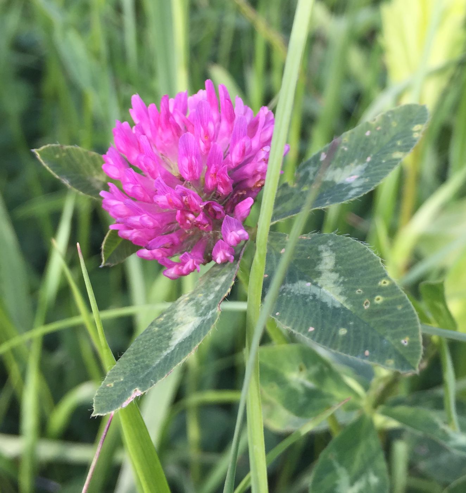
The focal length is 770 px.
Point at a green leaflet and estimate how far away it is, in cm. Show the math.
Location: (356, 161)
Endpoints: (272, 218), (427, 113)
Apparent span = √((427 − 272)² + (218 − 113)²) = 187 px
Physical span ≈ 2.9 cm
Distance from the camera = focal length × physical span / apparent span = 770 × 2.9 / 187 = 11.9 cm
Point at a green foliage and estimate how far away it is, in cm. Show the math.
Location: (345, 301)
Endpoints: (270, 243), (419, 357)
Apparent span = √((419 − 270)² + (357 − 243)²) = 188 px
Physical span ≈ 2.5 cm
Distance from the camera = focal length × physical span / apparent span = 770 × 2.5 / 188 = 10.2 cm
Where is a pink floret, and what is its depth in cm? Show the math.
Location: (187, 176)
Endpoints: (149, 259), (226, 89)
Apparent span = √((226 − 149)² + (259 − 89)²) = 187 px
Physical span ≈ 2.8 cm
Distance from the camera = focal length × physical span / apparent span = 770 × 2.8 / 187 = 11.5 cm
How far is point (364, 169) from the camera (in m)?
0.12
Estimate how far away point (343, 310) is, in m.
0.10
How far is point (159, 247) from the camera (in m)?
0.11
